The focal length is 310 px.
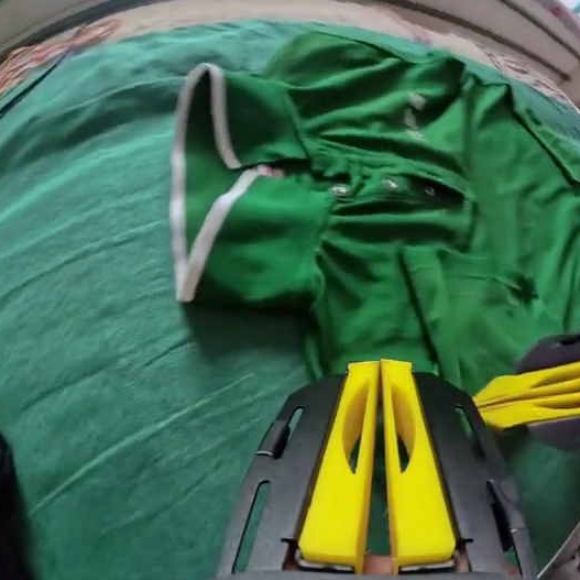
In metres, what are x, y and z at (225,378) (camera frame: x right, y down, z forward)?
(-0.046, 0.057, 0.209)

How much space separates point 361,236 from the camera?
0.261 metres

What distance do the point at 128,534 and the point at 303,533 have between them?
186 millimetres

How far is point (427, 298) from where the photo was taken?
0.247m

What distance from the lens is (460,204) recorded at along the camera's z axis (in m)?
0.313

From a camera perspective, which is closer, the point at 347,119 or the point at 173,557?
the point at 173,557

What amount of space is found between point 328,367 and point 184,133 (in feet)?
0.824

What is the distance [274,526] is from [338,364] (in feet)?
0.534

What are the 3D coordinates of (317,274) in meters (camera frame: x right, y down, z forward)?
(0.019, -0.011, 0.222)

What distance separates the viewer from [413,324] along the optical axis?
23.9cm

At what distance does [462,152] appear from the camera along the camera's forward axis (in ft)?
1.150

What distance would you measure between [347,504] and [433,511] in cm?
2.1

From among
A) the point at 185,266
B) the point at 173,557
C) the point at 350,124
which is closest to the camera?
the point at 173,557

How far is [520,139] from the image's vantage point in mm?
457

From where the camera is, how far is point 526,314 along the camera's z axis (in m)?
0.277

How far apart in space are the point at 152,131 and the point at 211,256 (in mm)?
198

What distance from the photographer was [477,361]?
0.234 m

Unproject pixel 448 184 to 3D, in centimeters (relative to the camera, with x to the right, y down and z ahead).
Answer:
(16.5, -12.6, 31.1)

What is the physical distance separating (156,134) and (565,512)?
23.41 inches

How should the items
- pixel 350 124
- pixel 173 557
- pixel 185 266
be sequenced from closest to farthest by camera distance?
pixel 173 557, pixel 185 266, pixel 350 124

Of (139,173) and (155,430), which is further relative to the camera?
(139,173)

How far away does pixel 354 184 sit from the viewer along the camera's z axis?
275mm

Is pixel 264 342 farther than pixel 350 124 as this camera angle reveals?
No
